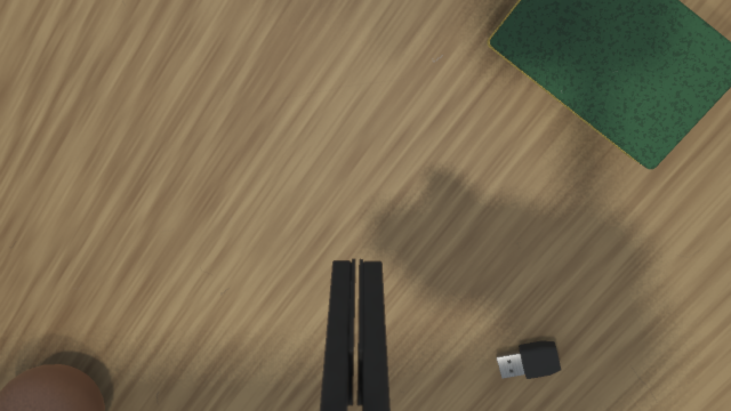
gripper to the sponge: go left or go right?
Right
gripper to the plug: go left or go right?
Right
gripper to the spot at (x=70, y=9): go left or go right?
Left
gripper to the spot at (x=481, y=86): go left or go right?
Right
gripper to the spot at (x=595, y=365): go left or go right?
Right
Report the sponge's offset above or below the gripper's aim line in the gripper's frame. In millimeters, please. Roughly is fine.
31mm up
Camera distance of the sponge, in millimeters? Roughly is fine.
About 255mm
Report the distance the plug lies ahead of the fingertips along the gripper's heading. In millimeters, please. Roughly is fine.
About 111mm
